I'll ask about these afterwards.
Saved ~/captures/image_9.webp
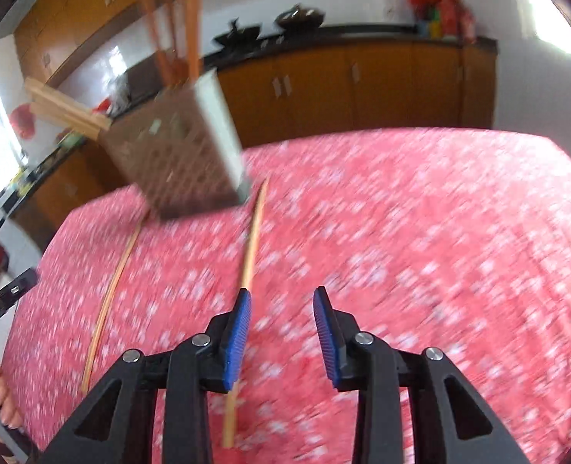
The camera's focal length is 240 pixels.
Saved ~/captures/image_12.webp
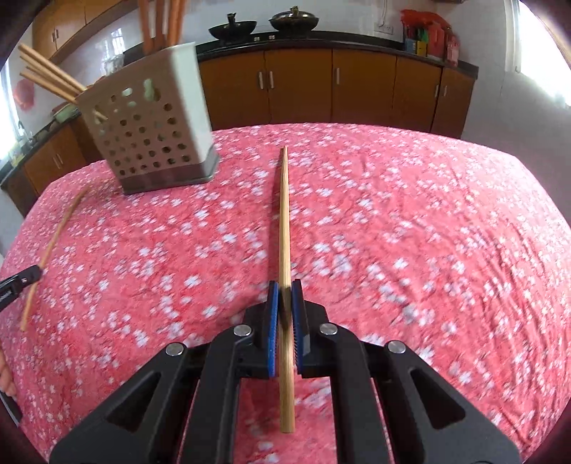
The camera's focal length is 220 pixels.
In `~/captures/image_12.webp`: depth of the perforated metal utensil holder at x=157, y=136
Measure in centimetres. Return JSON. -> {"estimate_cm": 17.3}
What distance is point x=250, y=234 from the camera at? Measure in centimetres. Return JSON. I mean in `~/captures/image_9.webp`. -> {"estimate_cm": 23.0}
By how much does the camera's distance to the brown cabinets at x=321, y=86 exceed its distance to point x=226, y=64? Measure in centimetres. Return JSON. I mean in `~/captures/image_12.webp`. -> {"estimate_cm": 14.3}
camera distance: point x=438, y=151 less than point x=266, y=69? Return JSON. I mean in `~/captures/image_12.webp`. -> {"estimate": true}
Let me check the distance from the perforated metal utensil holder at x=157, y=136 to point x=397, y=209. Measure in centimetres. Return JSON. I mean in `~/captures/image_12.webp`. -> {"estimate_cm": 23.5}
